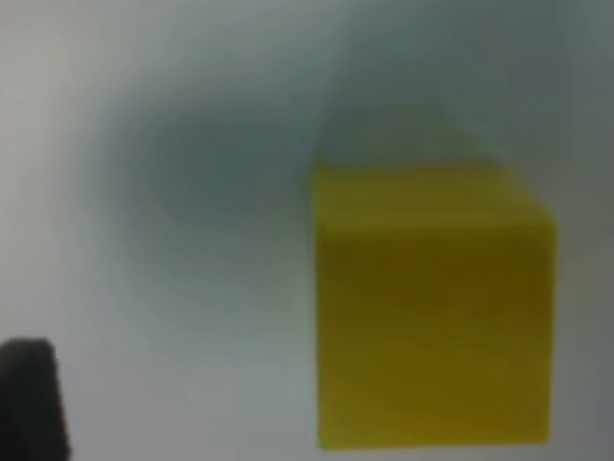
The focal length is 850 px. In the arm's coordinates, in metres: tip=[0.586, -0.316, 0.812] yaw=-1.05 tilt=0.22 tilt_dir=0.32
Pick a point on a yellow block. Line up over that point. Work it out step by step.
Yellow block: pixel (437, 254)
Where the gripper would land: (346, 326)
Error right in the image ≈ 0.015 m
Error up in the image ≈ 0.012 m
Image right, in the arm's axes = (cos(yaw), sin(yaw)) = (cos(-1.05), sin(-1.05)) = (0.498, -0.867)
Image up, in the arm's axes = (-sin(yaw), cos(yaw)) = (0.867, 0.498)
Move = error right × image right + error up × image up = 0.015 × (0.498, -0.867) + 0.012 × (0.867, 0.498) = (0.018, -0.007) m
Goal = tip + move = (0.586, -0.316) + (0.018, -0.007) = (0.604, -0.323) m
Distance to move = √(0.018² + (-0.007)²) = 0.019 m
Lined up already (within 0.02 m)? 0.019 < 0.02, so yes
